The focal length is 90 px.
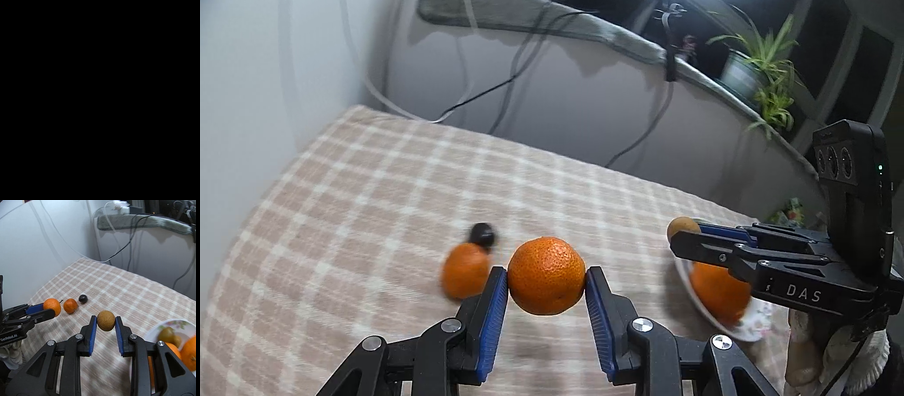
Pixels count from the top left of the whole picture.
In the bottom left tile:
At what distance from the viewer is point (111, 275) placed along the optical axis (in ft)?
0.983

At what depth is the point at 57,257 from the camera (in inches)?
14.26

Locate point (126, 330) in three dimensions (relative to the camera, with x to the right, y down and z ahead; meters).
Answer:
(0.029, 0.033, 0.089)

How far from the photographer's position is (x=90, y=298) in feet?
0.864

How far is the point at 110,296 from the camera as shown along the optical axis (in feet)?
0.821

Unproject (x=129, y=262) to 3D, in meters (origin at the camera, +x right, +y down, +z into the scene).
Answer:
(0.162, -0.183, 0.439)

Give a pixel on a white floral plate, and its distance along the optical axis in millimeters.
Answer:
[178, 323], 130 millimeters

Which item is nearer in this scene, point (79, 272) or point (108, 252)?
point (79, 272)

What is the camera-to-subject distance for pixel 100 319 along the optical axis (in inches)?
4.44

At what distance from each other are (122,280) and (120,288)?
0.113 ft

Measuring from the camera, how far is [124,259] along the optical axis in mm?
447

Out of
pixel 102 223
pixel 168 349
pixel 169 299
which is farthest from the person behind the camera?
pixel 102 223

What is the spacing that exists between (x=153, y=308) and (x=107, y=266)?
22.4cm

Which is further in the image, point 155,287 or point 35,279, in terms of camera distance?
point 35,279

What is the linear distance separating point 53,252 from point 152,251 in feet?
1.402

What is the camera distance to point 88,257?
0.501 meters

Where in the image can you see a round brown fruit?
(105, 320)

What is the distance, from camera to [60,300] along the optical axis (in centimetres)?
28.2

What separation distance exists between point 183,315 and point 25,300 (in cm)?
56.0
